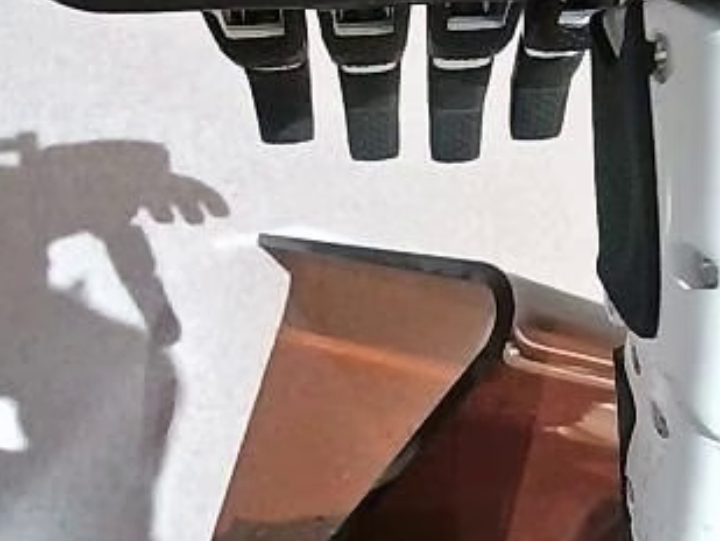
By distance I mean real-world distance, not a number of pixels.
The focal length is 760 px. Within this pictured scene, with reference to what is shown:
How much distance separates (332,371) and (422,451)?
0.259 meters

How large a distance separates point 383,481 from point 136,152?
0.300 m

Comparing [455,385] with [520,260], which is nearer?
[455,385]

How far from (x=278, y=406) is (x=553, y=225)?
287 millimetres

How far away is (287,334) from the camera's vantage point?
549mm

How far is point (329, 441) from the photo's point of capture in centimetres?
55.7

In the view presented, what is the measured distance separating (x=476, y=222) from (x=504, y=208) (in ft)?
0.103

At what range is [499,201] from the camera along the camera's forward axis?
0.632 meters

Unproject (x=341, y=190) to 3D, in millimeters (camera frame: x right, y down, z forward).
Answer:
(-14, -62, 573)

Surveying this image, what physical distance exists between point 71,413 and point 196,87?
0.230 meters

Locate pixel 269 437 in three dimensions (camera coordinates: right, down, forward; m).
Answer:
(-0.062, 0.115, 0.541)

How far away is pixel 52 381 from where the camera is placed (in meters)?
0.489

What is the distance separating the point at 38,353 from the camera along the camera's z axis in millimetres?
486

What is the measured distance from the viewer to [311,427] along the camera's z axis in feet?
1.814

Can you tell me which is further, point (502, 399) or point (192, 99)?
point (192, 99)

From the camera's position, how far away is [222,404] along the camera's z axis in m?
0.531

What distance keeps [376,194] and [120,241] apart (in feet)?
0.626

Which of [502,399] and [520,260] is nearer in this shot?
[502,399]

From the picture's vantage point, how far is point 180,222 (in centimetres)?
52.3

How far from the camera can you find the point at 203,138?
530 mm

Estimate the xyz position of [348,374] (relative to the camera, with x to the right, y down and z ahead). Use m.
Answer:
(-0.008, 0.075, 0.563)
